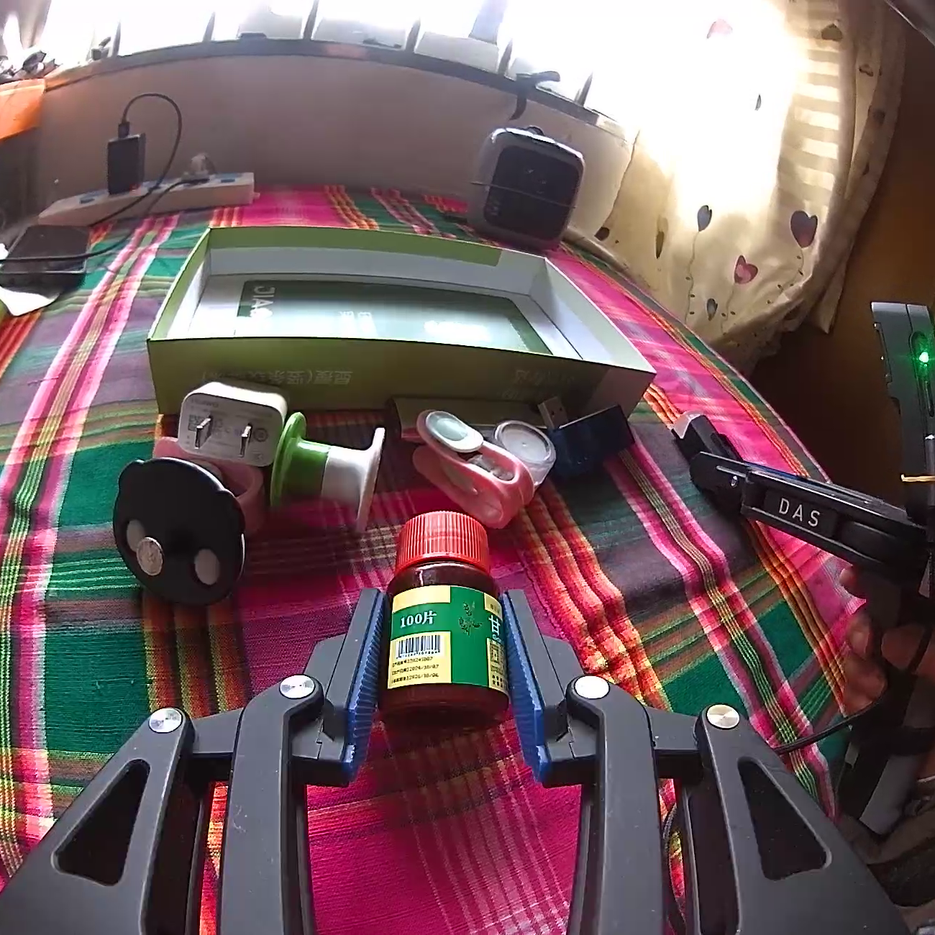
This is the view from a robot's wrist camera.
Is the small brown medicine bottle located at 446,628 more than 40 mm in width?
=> No.
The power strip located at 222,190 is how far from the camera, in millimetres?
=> 345
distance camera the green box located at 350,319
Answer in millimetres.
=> 232
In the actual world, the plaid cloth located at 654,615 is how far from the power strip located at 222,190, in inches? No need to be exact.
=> 20
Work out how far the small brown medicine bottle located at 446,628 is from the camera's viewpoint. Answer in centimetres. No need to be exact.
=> 10
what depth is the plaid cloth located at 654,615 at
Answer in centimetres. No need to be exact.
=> 15
